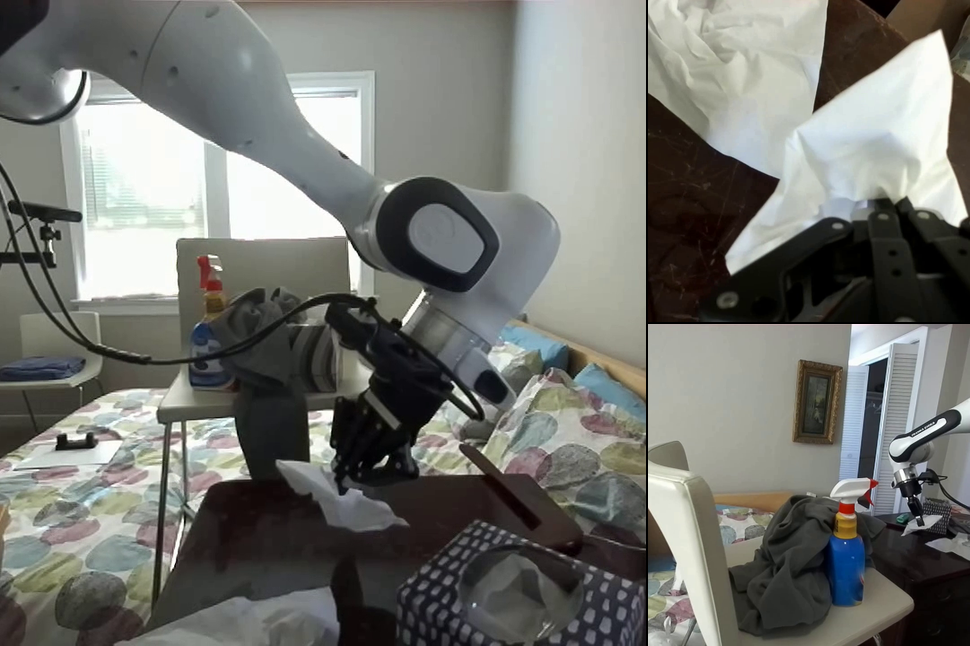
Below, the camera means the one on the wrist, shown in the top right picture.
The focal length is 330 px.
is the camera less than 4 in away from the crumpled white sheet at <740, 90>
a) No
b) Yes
a)
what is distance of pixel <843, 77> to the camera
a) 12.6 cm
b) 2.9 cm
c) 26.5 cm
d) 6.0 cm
c)
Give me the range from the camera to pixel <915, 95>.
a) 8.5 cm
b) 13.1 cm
b)
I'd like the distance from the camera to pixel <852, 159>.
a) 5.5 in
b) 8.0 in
a)
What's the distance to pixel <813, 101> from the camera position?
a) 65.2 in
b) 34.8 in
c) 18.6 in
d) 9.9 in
d)
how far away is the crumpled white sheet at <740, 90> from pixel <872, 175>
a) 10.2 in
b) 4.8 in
b)
